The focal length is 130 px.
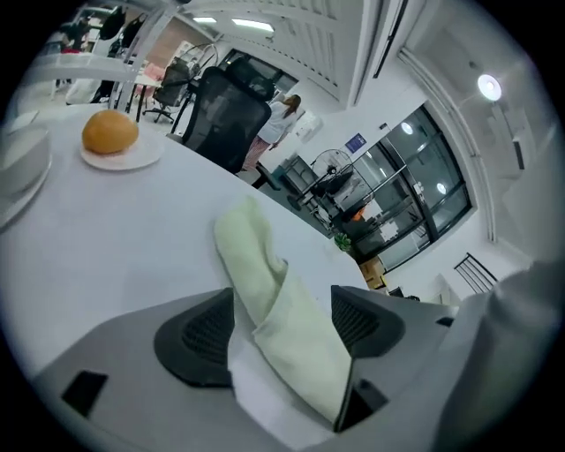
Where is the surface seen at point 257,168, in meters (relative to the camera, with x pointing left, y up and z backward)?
(0.166, 0.385, -0.840)

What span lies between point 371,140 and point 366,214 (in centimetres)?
185.5

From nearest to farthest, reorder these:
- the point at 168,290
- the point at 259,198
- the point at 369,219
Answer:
1. the point at 168,290
2. the point at 259,198
3. the point at 369,219

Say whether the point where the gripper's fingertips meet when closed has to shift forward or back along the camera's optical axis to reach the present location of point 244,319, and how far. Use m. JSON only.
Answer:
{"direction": "forward", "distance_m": 0.028}

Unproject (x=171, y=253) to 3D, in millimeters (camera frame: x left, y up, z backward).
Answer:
(124, -32, -123)

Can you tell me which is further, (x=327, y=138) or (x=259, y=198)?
(x=327, y=138)

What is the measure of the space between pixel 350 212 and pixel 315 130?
212.2 centimetres

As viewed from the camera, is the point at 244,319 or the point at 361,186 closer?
the point at 244,319

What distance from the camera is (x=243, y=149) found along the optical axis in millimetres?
826

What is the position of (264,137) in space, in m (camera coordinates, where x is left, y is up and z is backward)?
(0.274, 1.361, -1.819)

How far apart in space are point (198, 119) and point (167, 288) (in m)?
0.848

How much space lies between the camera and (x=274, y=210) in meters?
0.362

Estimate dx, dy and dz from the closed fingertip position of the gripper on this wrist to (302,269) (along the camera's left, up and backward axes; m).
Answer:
(-0.036, -0.043, -0.173)

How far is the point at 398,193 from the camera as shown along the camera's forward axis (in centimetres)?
278.2

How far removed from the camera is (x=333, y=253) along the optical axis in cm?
49.3

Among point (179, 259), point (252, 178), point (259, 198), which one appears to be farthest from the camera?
point (252, 178)

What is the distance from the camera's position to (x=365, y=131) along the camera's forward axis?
236.0 centimetres

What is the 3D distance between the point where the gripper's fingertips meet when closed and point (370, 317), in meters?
0.069

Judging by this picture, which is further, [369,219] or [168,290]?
[369,219]

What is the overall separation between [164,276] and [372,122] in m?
3.871

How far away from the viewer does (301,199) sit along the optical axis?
3247 millimetres

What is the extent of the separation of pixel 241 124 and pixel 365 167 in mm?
3209

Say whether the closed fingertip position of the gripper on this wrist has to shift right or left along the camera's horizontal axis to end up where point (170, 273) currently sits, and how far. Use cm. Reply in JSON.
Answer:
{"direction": "left", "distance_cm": 12.4}

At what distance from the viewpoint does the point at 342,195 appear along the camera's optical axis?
297.4cm

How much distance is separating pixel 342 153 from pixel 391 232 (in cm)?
257.7

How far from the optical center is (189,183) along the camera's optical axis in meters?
0.198

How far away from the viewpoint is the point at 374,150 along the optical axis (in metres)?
2.607
